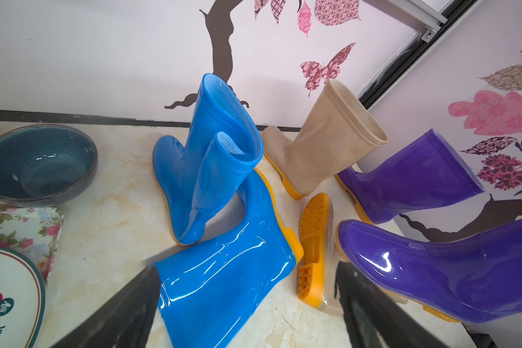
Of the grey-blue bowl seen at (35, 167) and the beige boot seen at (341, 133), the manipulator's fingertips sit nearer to the beige boot.
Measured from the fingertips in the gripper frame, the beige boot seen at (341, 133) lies 19.0 cm right, 3.1 cm down and 31.0 cm forward.
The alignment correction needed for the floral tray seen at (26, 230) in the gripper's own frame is 34.1 cm left and 13.1 cm down.
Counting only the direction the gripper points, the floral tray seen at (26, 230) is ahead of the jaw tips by 16.6 cm.
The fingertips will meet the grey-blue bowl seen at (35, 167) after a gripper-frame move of 36.4 cm left, 6.5 cm down and 23.8 cm forward.
